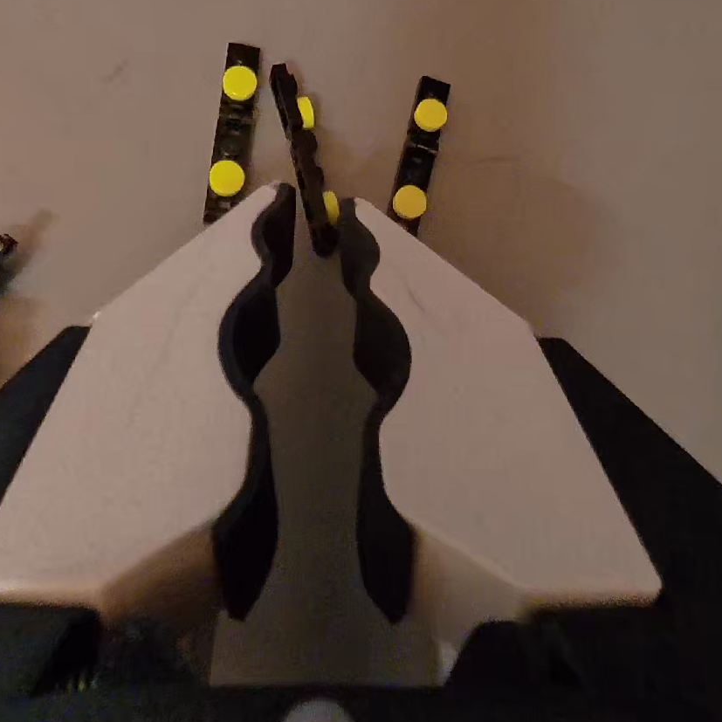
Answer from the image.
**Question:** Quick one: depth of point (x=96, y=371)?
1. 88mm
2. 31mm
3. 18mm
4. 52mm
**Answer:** 1.

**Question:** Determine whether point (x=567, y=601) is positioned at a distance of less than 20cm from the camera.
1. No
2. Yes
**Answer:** 2.

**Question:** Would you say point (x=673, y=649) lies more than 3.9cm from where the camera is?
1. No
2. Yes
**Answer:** 2.

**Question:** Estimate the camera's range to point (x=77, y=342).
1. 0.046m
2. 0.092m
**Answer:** 2.

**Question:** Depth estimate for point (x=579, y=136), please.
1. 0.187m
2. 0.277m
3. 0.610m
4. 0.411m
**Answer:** 1.

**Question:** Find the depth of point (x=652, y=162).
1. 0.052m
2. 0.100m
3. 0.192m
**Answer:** 3.

